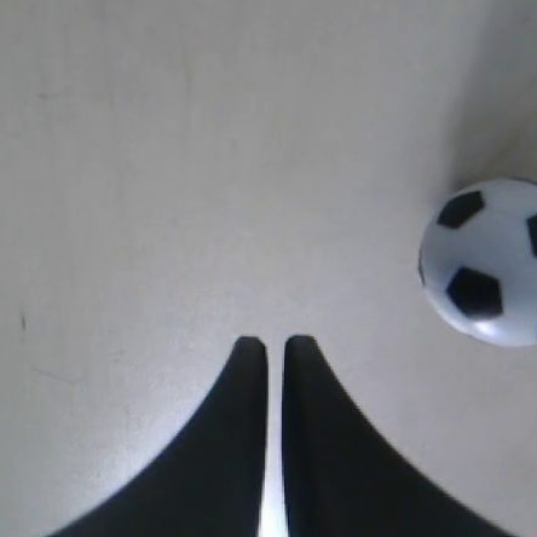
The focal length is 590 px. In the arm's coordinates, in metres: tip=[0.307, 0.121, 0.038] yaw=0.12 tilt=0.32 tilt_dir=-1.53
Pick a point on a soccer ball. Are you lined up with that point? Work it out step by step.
Soccer ball: pixel (508, 253)
Where the gripper would land: (282, 243)
Offset right in the image ≈ 0.043 m
Offset up in the image ≈ 0.025 m
Image right, in the arm's axes = (cos(yaw), sin(yaw)) = (cos(0.12), sin(0.12)) = (0.993, 0.120)
Image up, in the arm's axes = (-sin(yaw), cos(yaw)) = (-0.120, 0.993)
Move = offset right × image right + offset up × image up = 0.043 × (0.993, 0.120) + 0.025 × (-0.120, 0.993) = (0.040, 0.030) m
Target = tip + move = (0.307, 0.121) + (0.040, 0.030) = (0.347, 0.151) m
Length of the move = √(0.040² + 0.030²) = 0.050 m
Lined up (within 0.02 m)? 0.050 ≥ 0.02, so no
